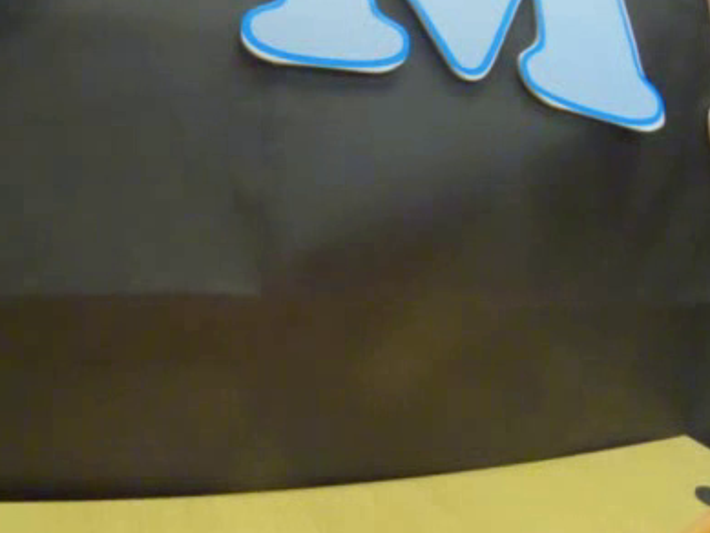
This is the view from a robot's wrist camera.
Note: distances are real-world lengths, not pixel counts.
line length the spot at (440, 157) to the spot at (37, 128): 29.7 centimeters.
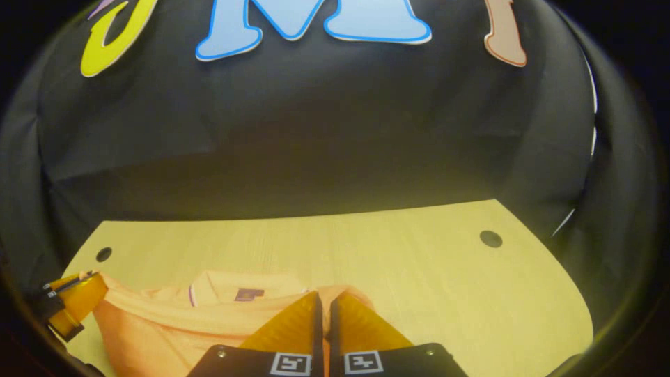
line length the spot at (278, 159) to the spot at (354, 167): 12.7 centimeters.
